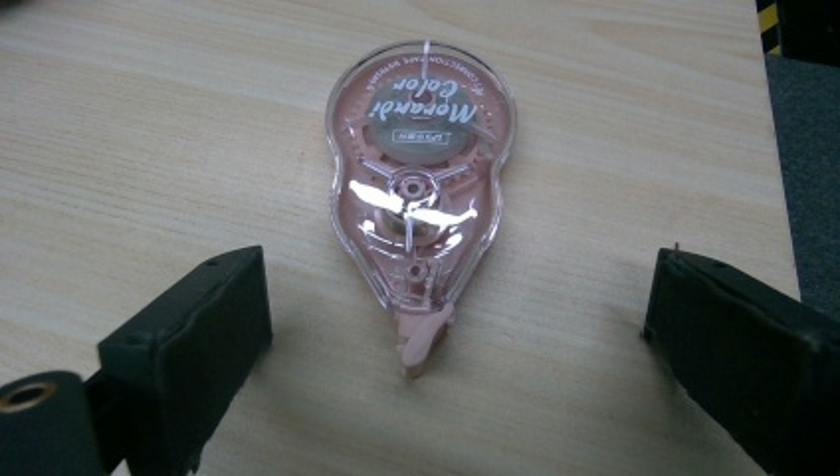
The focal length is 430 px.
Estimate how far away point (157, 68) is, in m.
0.14
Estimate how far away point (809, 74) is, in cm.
106.9
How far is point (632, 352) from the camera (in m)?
0.10
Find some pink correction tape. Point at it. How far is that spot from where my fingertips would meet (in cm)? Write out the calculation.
Where the fingertips would meet: at (453, 262), depth ≈ 11.2 cm
Pink correction tape: at (420, 112), depth ≈ 11.5 cm
Forward = object depth - fingertip depth = 11.5 - 11.2 = 0.3 cm
Right of the fingertips ≈ -0.8 cm
Down from the fingertips ≈ -4.0 cm
Total distance = √(forward² + right² + down²) = √(0.3² + (-0.8)² + (-4.0)²) = 4.1 cm
